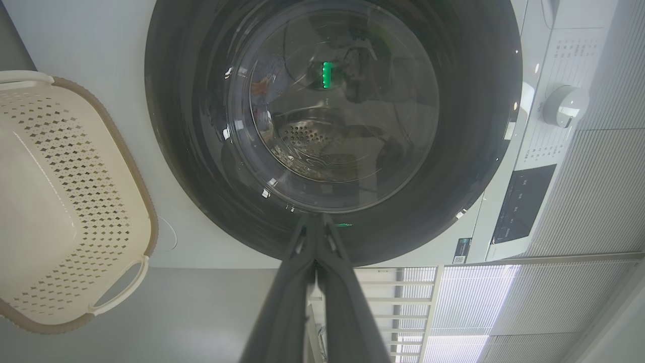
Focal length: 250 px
Query: How far does the camera sit from the spot at pixel (92, 42), in cm? Just the number.
Result: 32.3
Query: What's the as-the-crow-flies distance from the spot at pixel (590, 42) to the spot at pixel (284, 234), in cm? Just the number.
Result: 50.9
Query: Determine the distance from the spot at pixel (81, 93) to the spot at pixel (92, 42). Use cm. Just the number.
Result: 7.5
Query: Which is the far one, the spot at pixel (467, 257) or the spot at pixel (81, 93)?
Result: spot at pixel (467, 257)
Query: Is the spot at pixel (590, 42) less than 20 centimeters away from where the picture was taken? Reply YES or NO.
Result: NO
Query: What's the length of the vector from the spot at pixel (538, 42) to the spot at pixel (311, 138), in cm? Just the number.
Result: 32.2
Query: Camera distance of the spot at pixel (538, 42), in cm? Just the number.
Result: 29.3
Query: What's the distance from my viewpoint to the spot at pixel (284, 234), in cm? Just the number.
Result: 42.3
